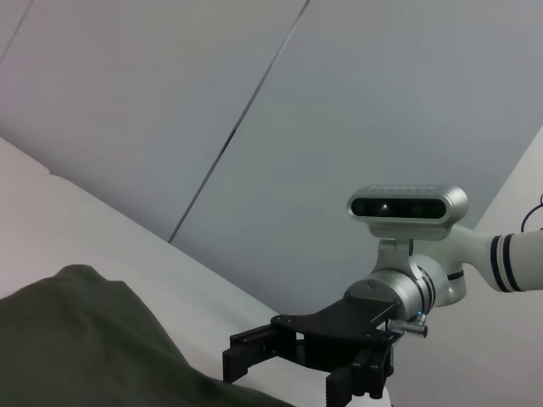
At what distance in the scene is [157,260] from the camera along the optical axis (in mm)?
703

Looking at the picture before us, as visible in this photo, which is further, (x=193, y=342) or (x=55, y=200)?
(x=55, y=200)

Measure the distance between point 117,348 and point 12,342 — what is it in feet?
0.226

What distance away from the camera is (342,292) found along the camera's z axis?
822 millimetres

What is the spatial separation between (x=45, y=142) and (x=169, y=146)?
0.212 meters

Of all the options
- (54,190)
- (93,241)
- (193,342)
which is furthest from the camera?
(54,190)

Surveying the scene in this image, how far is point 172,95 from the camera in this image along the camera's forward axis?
2.727 ft

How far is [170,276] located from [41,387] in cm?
34.7

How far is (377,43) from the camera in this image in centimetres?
77.9

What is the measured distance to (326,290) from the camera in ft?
2.709

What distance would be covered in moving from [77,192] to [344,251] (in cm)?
42.2

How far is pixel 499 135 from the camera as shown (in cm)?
77.0

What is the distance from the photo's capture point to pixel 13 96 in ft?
2.848

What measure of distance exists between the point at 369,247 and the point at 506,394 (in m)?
0.385

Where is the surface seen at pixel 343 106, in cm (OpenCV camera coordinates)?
(11.8, -15.5, 79.4)

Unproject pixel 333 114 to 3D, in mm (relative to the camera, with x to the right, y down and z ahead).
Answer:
(103, -144, 797)

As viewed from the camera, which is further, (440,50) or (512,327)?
(512,327)

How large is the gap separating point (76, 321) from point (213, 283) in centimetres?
37.6

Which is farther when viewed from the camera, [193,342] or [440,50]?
[440,50]

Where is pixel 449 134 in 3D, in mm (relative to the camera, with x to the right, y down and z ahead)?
(274, -109, 778)

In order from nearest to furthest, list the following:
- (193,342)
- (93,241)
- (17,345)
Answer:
(17,345)
(193,342)
(93,241)

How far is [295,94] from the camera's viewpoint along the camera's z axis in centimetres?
80.2

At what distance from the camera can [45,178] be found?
30.30 inches
